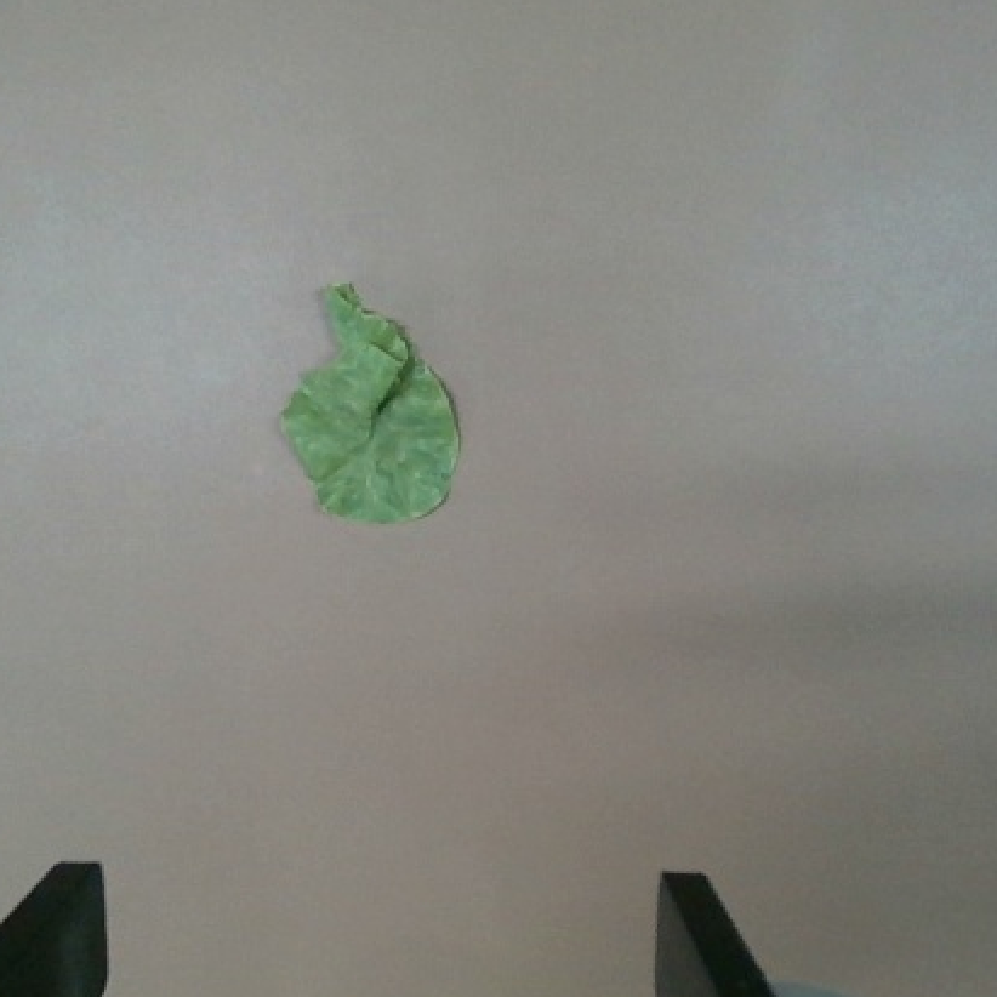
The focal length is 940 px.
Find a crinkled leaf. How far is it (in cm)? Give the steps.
Location: (367, 420)
Endpoints: (291, 443), (433, 374)
Apparent size = √((433 - 291)² + (443 - 374)²) = 158 px
Real size ≈ 10.0 cm
Distance from the camera = focal length · real size / apparent size = 940 · 10.0 / 158 = 59.5 cm
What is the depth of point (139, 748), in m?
0.643
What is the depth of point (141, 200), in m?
0.576
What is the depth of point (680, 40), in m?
0.549
